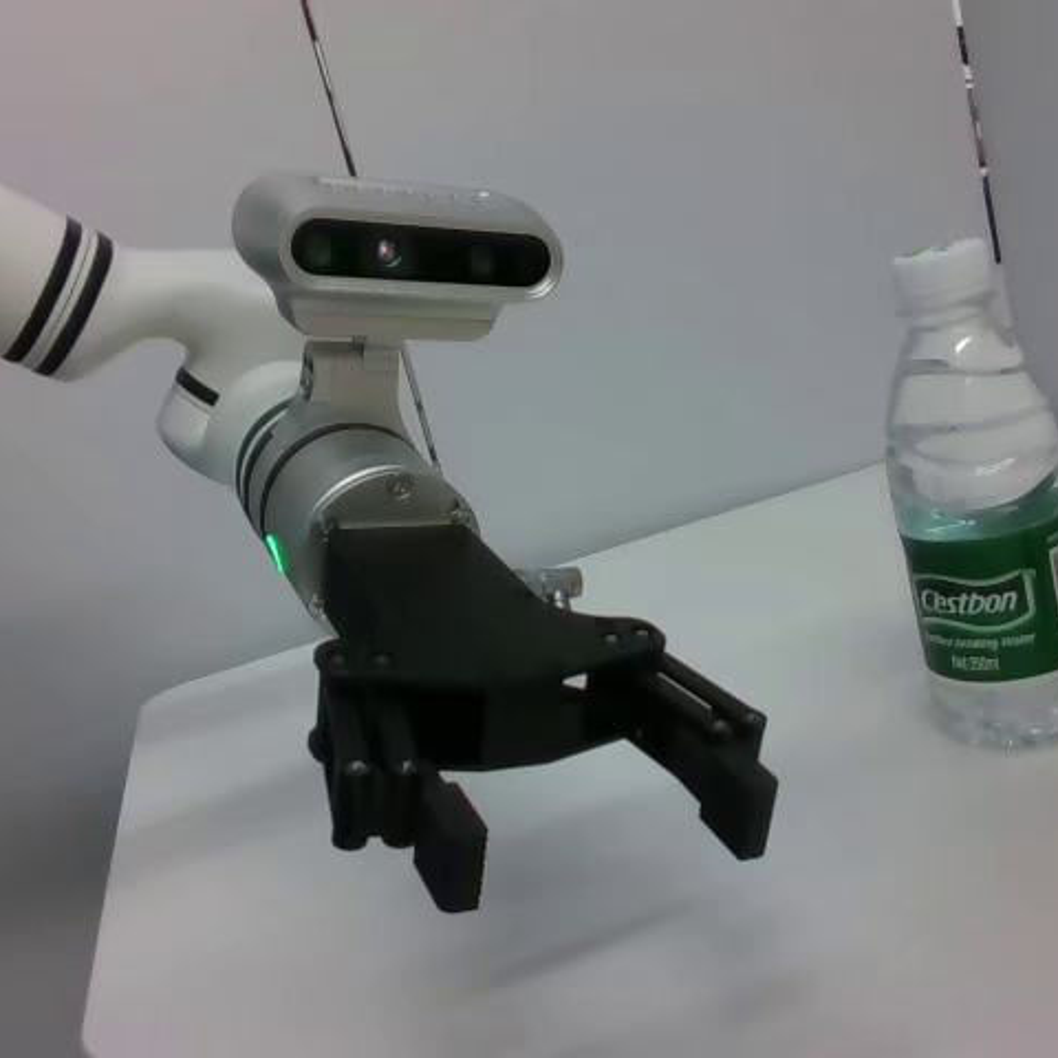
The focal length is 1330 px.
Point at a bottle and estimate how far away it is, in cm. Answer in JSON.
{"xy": [984, 497], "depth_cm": 45.1}
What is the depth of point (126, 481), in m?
0.820
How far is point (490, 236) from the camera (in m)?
0.369
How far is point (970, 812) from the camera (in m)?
0.444
